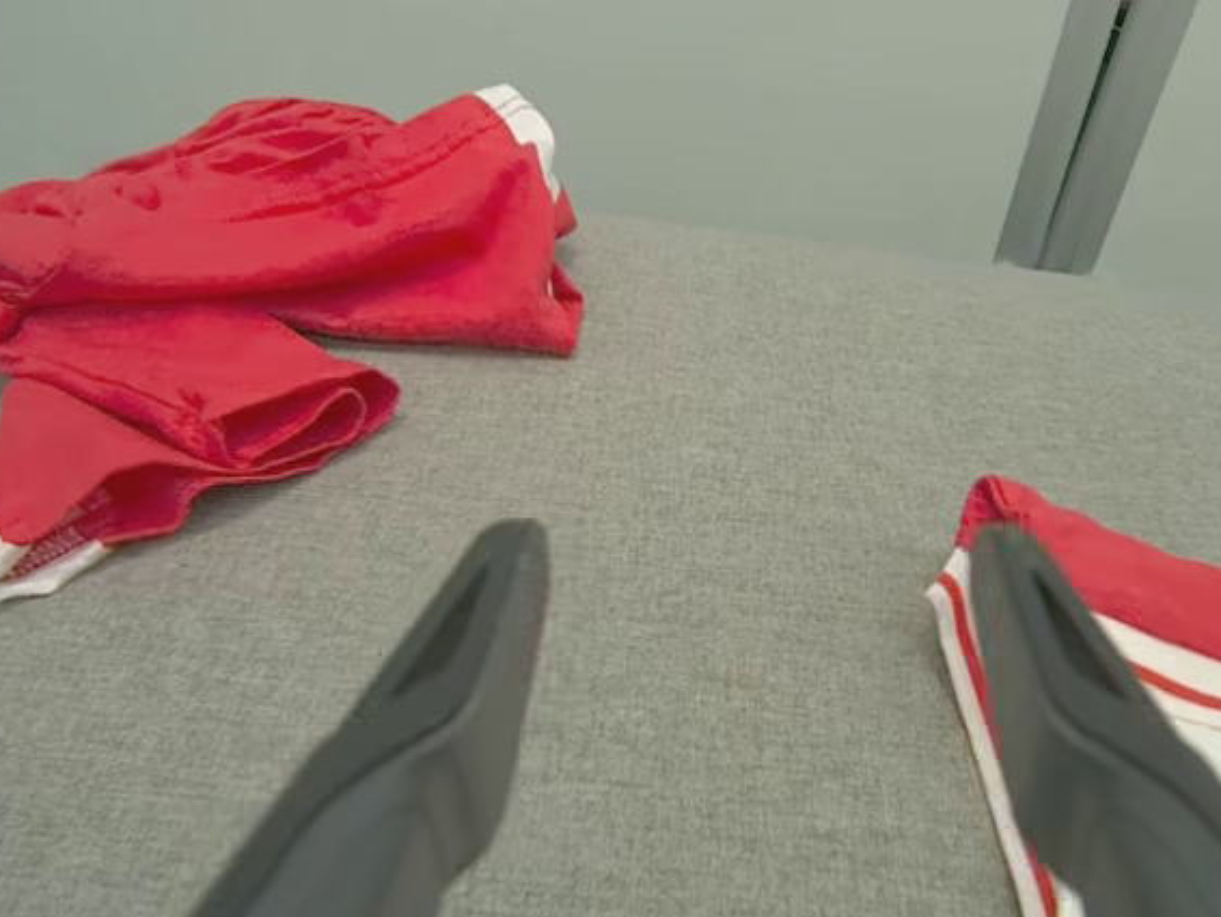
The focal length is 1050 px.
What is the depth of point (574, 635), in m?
0.24
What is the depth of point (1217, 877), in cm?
6.7
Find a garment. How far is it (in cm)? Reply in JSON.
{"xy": [128, 283], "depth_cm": 28.3}
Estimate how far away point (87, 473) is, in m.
0.24
